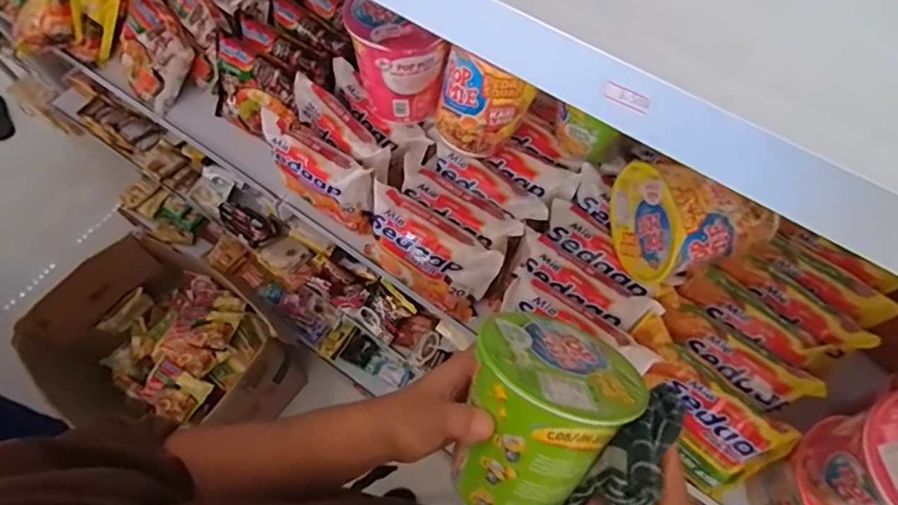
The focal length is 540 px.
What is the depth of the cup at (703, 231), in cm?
48.1
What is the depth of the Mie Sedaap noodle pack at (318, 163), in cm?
59.4
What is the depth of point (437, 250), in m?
0.531
